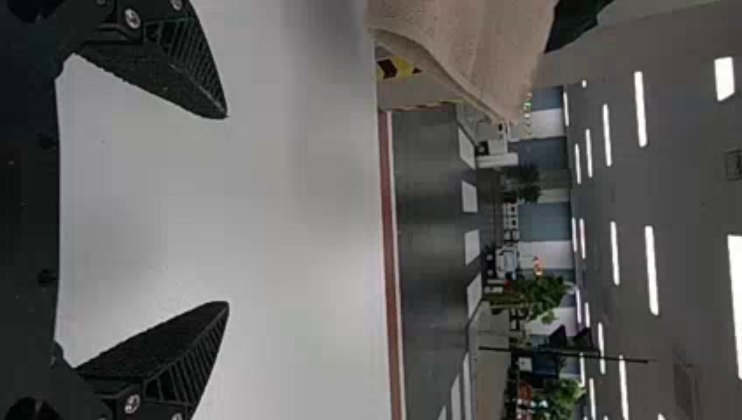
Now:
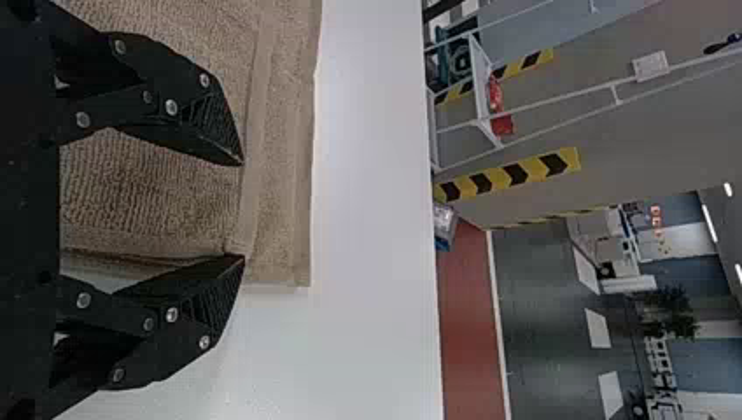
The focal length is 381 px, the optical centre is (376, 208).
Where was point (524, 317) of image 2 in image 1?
[413, 188]
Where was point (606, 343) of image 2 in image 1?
[474, 208]
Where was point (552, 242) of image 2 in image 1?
[441, 123]
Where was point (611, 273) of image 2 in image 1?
[486, 151]
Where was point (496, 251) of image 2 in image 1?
[394, 131]
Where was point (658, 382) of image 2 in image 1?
[507, 236]
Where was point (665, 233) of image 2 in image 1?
[532, 117]
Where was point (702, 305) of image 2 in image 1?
[547, 177]
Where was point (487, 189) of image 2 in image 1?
[392, 75]
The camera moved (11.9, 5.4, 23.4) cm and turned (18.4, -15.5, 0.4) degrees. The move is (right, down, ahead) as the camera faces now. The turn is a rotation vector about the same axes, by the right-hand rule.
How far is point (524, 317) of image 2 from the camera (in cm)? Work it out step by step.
Same point in image 1: (413, 188)
Lens distortion: small
Corrected for the turn = (413, 188) rotated by (-18.4, 15.5, -0.4) degrees = (527, 316)
Shift in x = 527 − 524 = 3 px, too small to triangulate
Estimated depth ≈ 317.0 cm
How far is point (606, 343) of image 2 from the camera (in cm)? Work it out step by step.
Same point in image 1: (474, 208)
Lens distortion: small
Corrected for the turn = (474, 208) rotated by (-18.4, 15.5, -0.4) degrees = (606, 342)
Shift in y = 342 − 343 = -1 px, too small to triangulate
Estimated depth ≈ 626.5 cm
